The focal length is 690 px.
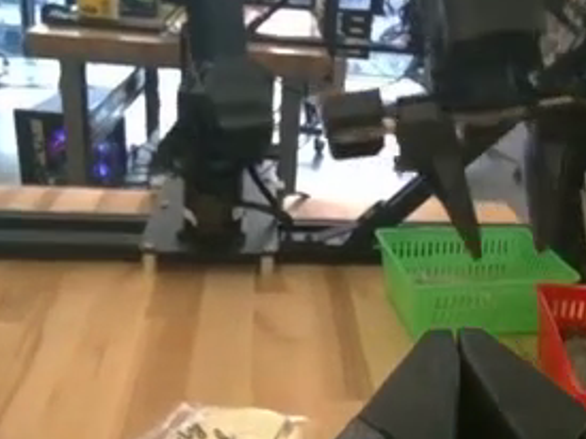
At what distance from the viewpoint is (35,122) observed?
2.53 m

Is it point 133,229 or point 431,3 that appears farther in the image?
point 133,229

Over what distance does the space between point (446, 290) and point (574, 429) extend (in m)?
0.49

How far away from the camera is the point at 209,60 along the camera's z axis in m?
0.62

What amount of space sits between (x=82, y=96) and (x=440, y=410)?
1955 mm

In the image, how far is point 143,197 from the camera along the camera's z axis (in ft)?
2.72

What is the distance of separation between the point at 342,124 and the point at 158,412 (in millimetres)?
238

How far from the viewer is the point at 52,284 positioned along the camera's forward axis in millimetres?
646

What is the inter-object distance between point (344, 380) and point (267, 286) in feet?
0.53

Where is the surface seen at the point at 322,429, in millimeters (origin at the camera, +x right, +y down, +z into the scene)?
(21, 142, 464)

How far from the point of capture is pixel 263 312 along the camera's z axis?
60.8cm

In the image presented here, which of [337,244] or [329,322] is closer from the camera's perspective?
[329,322]

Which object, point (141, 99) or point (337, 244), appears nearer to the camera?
point (337, 244)

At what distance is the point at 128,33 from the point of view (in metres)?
1.89

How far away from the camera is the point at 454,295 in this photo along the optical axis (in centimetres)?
54.8

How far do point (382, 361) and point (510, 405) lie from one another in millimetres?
476

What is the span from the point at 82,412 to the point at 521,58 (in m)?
0.36

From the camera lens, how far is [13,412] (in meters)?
0.48

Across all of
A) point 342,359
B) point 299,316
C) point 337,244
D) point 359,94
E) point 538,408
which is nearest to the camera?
point 538,408

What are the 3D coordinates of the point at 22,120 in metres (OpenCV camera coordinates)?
(-0.912, -0.337, 2.540)

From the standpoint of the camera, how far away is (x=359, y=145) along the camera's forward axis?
0.39m

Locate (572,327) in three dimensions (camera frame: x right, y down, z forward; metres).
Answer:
(0.231, 0.089, 0.542)

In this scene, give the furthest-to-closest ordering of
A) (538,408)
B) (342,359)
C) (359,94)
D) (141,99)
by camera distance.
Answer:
(141,99) → (342,359) → (359,94) → (538,408)
